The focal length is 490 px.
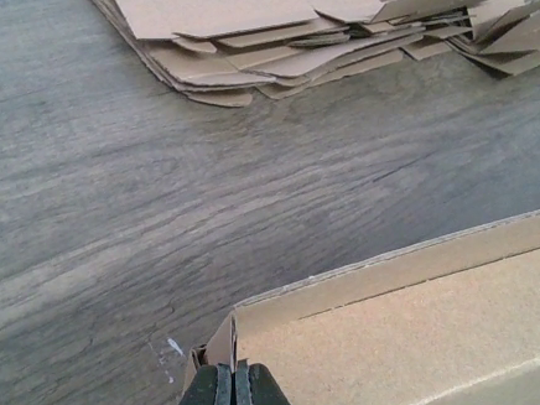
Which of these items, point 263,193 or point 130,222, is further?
point 263,193

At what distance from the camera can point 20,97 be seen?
1.092ft

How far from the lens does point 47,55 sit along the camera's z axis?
369 millimetres

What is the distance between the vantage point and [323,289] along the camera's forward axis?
11.7 cm

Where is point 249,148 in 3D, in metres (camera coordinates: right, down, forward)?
(-0.015, -0.039, 0.351)

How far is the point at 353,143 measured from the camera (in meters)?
0.38

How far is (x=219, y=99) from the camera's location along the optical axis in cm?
36.9

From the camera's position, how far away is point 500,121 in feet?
1.46

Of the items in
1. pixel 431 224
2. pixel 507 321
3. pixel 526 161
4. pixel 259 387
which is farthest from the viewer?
pixel 526 161

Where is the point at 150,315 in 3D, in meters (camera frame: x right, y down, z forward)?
(-0.064, 0.060, 0.252)

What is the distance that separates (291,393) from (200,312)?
0.519ft

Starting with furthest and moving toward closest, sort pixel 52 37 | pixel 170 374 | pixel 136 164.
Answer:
pixel 52 37, pixel 136 164, pixel 170 374

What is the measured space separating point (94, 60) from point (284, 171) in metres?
0.18

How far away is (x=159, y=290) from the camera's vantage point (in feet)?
0.86

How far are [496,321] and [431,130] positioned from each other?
305mm

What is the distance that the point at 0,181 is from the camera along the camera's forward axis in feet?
0.93

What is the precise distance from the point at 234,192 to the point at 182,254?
61 millimetres

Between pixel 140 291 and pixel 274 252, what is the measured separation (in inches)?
3.33

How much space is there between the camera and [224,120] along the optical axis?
0.36 m

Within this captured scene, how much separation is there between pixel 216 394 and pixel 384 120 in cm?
35.9

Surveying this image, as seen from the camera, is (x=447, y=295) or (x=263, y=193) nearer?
(x=447, y=295)

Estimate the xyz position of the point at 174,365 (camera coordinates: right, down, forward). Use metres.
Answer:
(-0.048, 0.082, 0.238)

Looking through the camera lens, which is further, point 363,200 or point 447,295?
point 363,200
